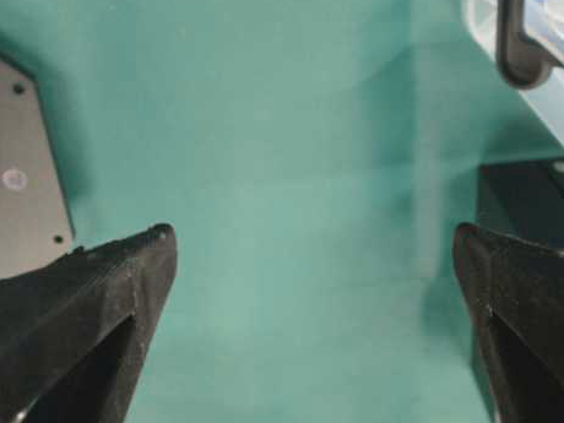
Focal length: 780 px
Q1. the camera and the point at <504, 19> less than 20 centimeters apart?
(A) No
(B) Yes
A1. A

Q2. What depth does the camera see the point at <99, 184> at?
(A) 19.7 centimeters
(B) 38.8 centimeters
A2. B

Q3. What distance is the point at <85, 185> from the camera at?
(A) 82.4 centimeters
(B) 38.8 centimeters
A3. B

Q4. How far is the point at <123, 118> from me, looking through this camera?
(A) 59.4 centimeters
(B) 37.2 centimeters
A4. B

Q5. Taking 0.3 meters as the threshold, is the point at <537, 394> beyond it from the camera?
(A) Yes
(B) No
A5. B

